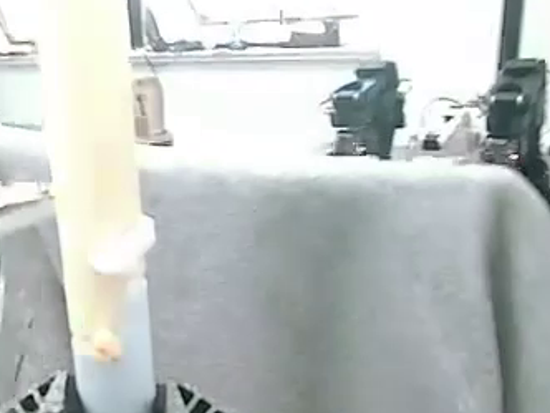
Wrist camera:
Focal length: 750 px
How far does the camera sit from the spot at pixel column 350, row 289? 42.8 cm.
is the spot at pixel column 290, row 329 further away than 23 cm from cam Yes.
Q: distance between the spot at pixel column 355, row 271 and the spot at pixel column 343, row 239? 1.9 cm.
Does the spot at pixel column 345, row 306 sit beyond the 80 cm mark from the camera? No.
